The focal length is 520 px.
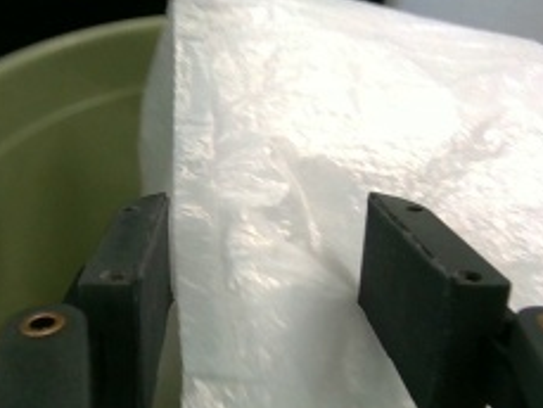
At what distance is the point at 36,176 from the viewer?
22.3cm

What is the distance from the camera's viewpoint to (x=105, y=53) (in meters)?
0.228

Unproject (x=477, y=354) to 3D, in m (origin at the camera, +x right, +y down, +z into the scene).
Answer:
(0.028, 0.021, 0.074)

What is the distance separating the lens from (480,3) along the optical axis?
176.9 cm

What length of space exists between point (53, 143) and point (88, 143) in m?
0.018

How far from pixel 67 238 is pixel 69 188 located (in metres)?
0.026

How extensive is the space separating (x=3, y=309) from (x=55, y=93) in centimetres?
9.8

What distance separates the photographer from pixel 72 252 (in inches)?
9.89

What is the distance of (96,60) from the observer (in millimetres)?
227

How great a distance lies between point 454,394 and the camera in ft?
0.248

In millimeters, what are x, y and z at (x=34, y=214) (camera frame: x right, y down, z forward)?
(-108, 5, 226)

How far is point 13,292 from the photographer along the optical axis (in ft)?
0.722

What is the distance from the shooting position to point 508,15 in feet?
5.672

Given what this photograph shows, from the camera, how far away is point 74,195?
243 millimetres

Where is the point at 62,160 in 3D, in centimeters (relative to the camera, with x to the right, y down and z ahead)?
(-9.8, -2.1, 23.2)

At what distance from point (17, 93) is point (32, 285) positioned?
0.088 m
